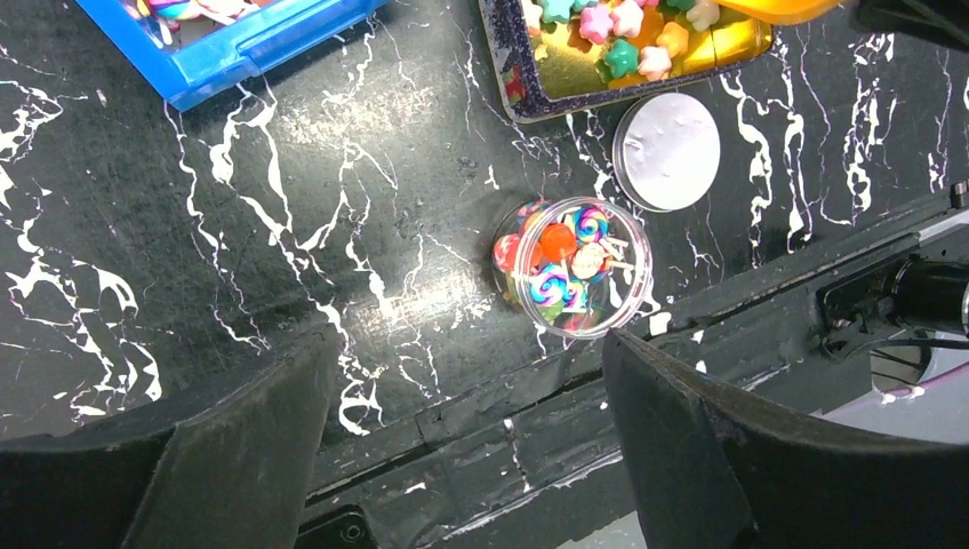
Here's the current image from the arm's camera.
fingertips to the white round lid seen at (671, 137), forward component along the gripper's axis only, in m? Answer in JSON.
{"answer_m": 0.218}
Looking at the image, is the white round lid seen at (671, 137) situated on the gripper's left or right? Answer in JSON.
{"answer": "right"}
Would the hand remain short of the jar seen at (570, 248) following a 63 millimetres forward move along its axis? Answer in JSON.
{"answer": true}
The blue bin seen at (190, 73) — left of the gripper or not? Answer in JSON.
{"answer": true}
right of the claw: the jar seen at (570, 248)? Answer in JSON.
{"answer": true}
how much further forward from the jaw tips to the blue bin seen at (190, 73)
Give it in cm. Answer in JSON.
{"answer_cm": 12.6}
